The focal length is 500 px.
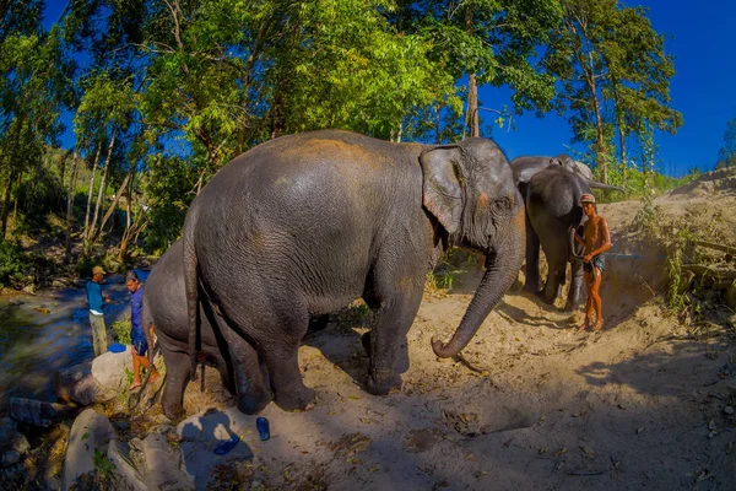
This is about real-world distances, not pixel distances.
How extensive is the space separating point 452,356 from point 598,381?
1.60 meters

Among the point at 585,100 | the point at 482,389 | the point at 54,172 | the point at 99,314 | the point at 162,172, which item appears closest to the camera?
the point at 482,389

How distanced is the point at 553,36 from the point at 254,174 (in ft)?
64.8

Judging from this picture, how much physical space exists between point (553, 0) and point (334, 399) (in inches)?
673

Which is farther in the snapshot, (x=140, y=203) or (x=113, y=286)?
(x=140, y=203)

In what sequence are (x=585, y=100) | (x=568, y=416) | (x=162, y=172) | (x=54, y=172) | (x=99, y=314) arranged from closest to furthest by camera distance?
(x=568, y=416)
(x=99, y=314)
(x=162, y=172)
(x=585, y=100)
(x=54, y=172)

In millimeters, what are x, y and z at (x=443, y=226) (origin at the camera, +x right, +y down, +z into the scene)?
(823, -207, 5402)

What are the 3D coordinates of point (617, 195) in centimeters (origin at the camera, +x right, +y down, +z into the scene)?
(654, -130, 1298)

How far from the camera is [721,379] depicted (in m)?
4.30

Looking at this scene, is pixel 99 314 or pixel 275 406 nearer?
pixel 275 406

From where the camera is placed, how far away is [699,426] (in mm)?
3971

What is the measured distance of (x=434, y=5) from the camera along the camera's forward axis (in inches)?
715

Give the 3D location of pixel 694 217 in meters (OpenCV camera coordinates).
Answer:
(4.44, -0.37, 6.72)

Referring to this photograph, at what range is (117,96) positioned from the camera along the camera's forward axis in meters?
11.0

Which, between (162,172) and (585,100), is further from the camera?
(585,100)

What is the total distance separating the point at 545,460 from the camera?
4.06 meters

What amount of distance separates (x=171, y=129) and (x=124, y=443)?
27.1ft

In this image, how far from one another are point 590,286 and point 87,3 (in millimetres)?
18700

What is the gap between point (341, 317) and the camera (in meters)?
8.37

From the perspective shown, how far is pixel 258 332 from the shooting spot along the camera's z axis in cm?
507

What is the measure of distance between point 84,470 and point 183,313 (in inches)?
70.8

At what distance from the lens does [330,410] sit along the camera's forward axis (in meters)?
5.46

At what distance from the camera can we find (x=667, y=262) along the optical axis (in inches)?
254
